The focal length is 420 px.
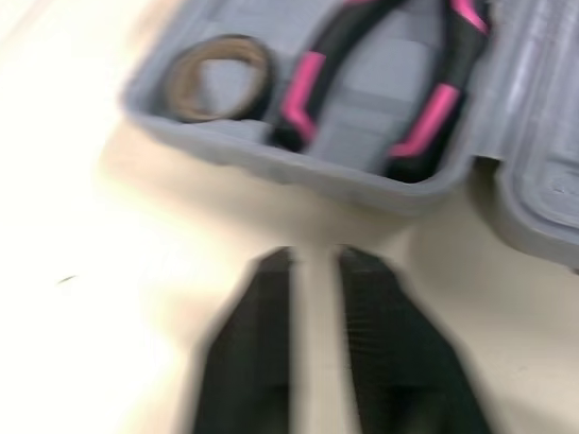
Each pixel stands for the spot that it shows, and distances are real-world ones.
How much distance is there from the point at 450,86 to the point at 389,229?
1.86 inches

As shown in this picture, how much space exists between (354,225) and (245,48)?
8.2 centimetres

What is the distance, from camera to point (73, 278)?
15.6 cm

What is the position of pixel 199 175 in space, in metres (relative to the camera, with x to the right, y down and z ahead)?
(-0.035, -0.016, 0.162)

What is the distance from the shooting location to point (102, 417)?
0.128 m

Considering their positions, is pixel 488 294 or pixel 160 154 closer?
pixel 488 294

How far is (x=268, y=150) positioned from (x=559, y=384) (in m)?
0.101

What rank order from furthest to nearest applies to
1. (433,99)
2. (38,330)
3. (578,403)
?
(38,330) > (433,99) > (578,403)

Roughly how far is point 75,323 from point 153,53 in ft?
0.358

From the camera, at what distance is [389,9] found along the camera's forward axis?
6.21 inches

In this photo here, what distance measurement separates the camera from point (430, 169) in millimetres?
122

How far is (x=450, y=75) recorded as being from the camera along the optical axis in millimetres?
130

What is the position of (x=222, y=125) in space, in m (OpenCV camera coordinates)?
(-0.023, -0.032, 0.144)

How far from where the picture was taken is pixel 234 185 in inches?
6.07

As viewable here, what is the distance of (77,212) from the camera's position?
0.560ft

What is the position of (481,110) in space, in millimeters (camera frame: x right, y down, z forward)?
(56, -31, 123)

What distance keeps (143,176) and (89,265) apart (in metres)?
0.041

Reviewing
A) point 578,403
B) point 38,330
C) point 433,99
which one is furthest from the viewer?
point 38,330

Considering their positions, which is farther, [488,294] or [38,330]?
[38,330]

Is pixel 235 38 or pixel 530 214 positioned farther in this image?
pixel 235 38

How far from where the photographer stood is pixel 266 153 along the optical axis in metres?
0.130

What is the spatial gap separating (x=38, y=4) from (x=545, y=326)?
31.0 centimetres

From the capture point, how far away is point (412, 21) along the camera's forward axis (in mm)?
158
